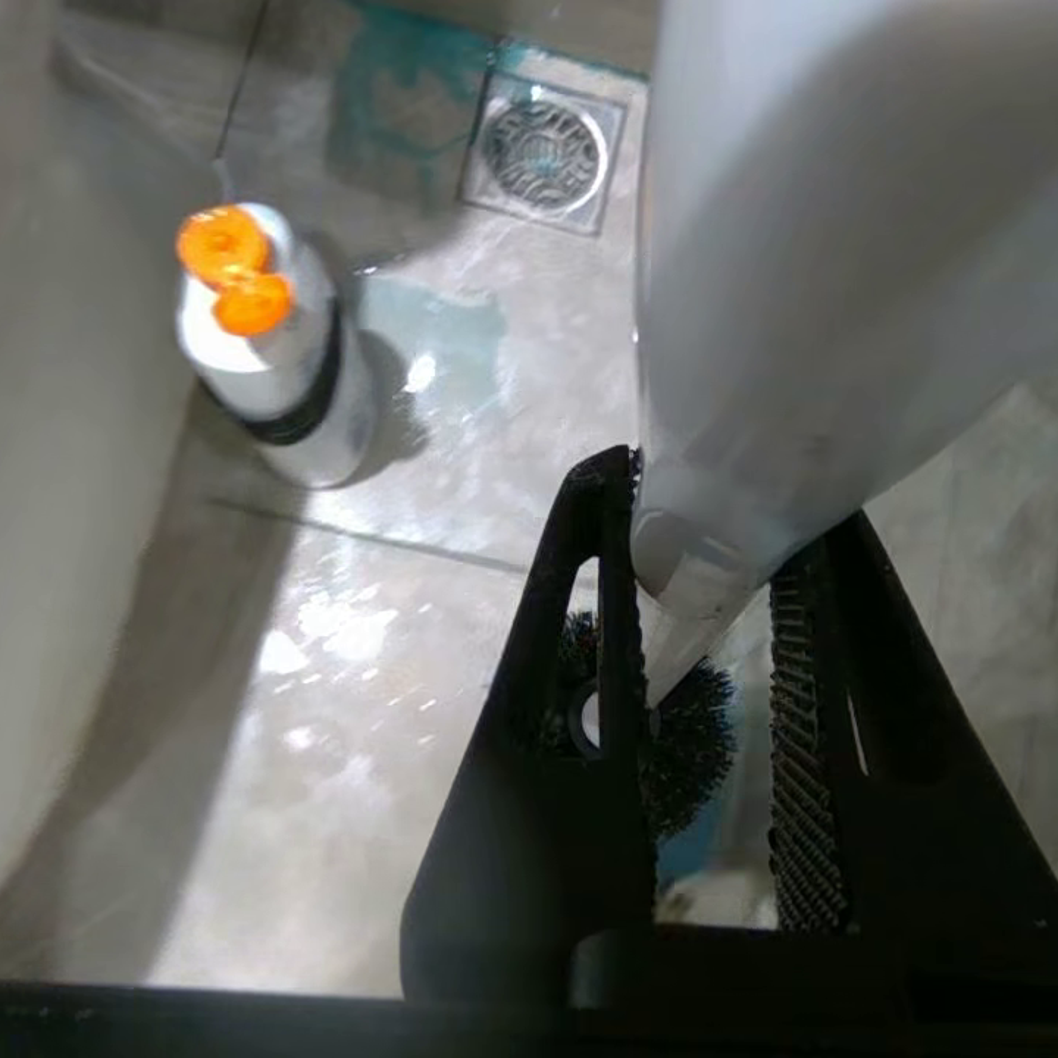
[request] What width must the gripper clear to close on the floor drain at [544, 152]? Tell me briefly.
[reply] The breadth of the floor drain at [544, 152] is about 10.1 centimetres.
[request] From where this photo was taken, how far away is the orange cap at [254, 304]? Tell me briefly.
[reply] The range from the camera to the orange cap at [254, 304] is 34.7 centimetres.
